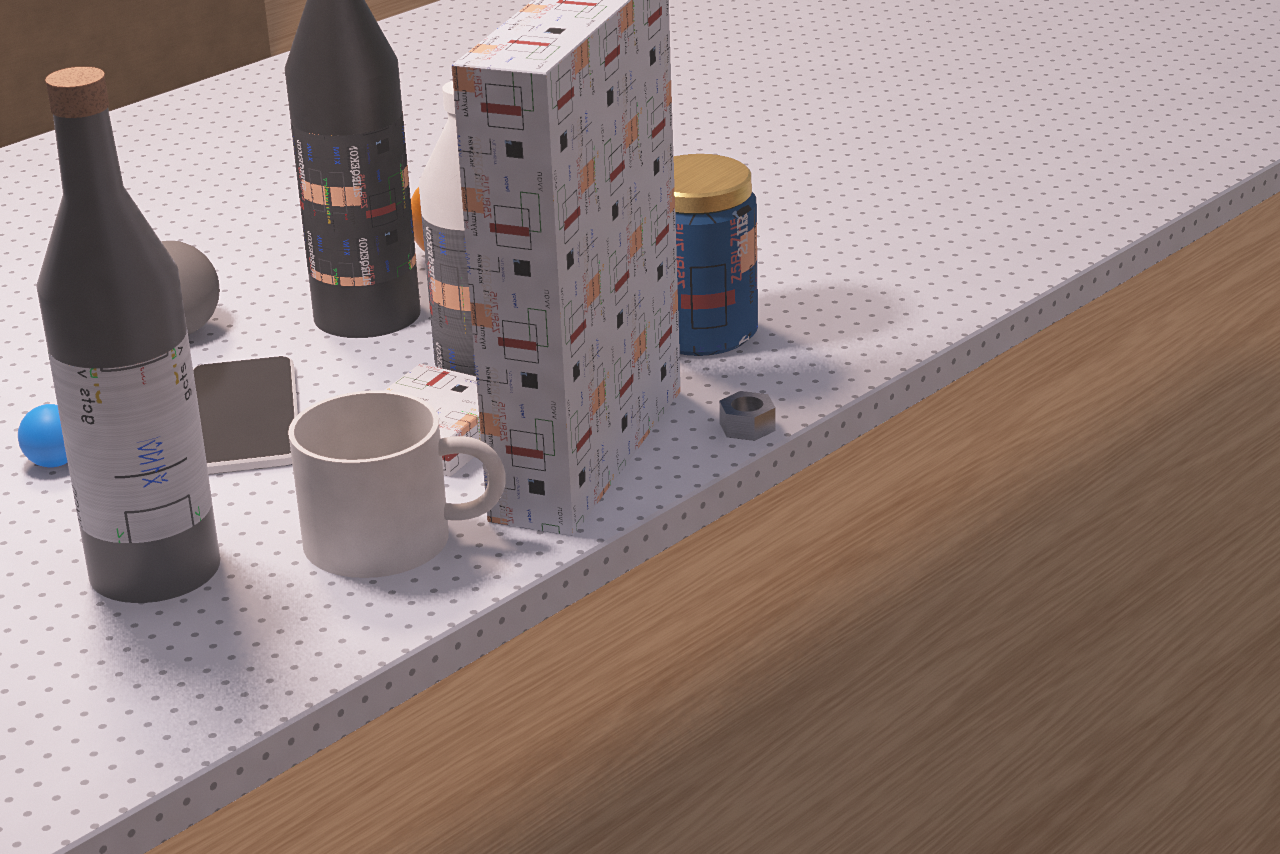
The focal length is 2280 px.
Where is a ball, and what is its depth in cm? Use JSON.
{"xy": [42, 436], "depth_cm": 141.4}
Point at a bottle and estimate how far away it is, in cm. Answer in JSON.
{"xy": [122, 368], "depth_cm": 122.5}
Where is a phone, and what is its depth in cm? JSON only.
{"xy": [246, 413], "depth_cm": 147.5}
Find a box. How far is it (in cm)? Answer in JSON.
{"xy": [569, 247], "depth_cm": 127.1}
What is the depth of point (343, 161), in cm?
152.1
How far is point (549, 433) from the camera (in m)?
1.313
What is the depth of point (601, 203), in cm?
130.9
